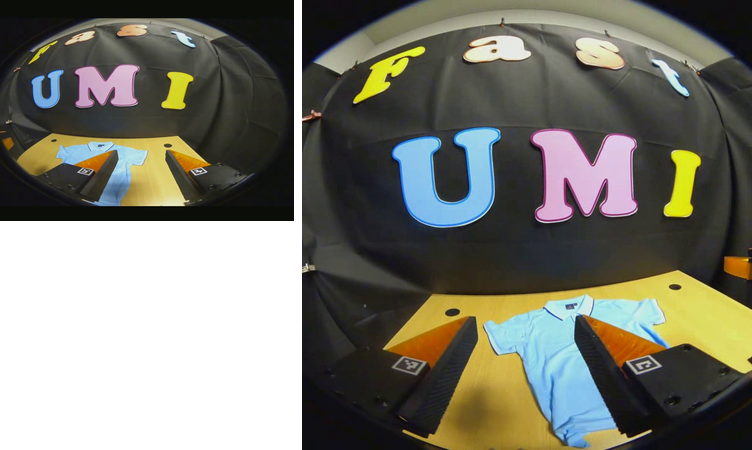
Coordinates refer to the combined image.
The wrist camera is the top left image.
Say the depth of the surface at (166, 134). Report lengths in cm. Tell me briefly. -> Around 70.0 centimeters.
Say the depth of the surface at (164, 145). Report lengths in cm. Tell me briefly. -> Around 59.5 centimeters.
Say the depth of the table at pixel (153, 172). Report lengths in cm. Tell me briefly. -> Around 34.0 centimeters.
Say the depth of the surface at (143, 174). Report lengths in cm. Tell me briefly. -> Around 32.3 centimeters.
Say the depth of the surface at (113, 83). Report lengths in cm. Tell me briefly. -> Around 45.7 centimeters.
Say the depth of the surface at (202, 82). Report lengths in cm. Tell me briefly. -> Around 55.1 centimeters.
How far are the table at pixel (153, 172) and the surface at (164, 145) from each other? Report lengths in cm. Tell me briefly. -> roughly 27.4 centimeters
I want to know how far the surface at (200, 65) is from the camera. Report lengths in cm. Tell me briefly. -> The depth is 49.7 centimeters.
